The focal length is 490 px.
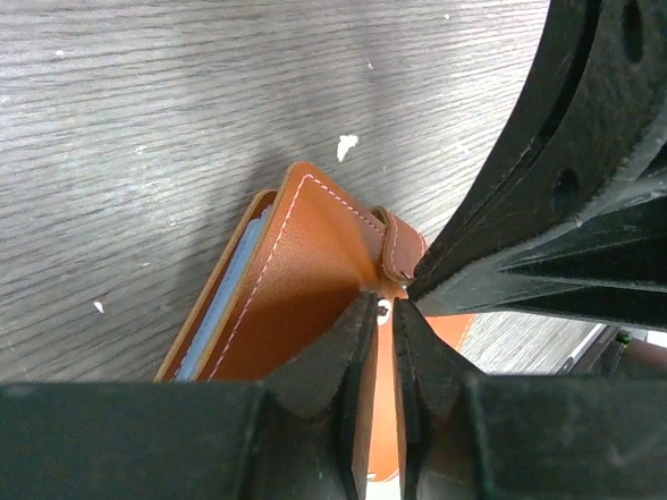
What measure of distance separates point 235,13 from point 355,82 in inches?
1.71

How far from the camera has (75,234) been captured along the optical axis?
4.37 inches

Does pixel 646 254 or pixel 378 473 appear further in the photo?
pixel 378 473

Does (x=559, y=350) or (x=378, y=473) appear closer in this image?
(x=378, y=473)

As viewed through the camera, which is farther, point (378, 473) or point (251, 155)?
point (378, 473)

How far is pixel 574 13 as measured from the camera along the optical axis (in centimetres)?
7.1

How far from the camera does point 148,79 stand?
114 mm

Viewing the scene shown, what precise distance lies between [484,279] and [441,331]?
4.6cm

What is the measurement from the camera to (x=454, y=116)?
190mm

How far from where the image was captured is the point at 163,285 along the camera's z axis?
126 mm

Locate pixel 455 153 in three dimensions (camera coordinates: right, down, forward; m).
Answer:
(0.050, -0.039, 0.195)

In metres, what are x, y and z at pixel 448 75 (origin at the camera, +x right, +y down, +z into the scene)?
(0.044, -0.067, 0.182)

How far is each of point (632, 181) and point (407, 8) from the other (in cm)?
12.3

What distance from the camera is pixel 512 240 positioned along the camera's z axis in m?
0.099

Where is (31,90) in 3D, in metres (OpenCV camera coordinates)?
(-0.058, -0.031, 0.101)

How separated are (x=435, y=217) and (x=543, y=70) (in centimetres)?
10.8

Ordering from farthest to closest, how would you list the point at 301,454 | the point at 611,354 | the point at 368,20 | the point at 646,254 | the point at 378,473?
the point at 611,354 > the point at 378,473 > the point at 368,20 > the point at 646,254 > the point at 301,454

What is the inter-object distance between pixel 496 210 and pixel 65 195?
0.092 meters

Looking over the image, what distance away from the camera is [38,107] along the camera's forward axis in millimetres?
102

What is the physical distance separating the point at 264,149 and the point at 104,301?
0.055 meters

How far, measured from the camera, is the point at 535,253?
11.1 cm

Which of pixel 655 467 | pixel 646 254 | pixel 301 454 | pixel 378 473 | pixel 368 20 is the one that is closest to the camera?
pixel 655 467

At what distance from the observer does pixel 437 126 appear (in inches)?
7.25
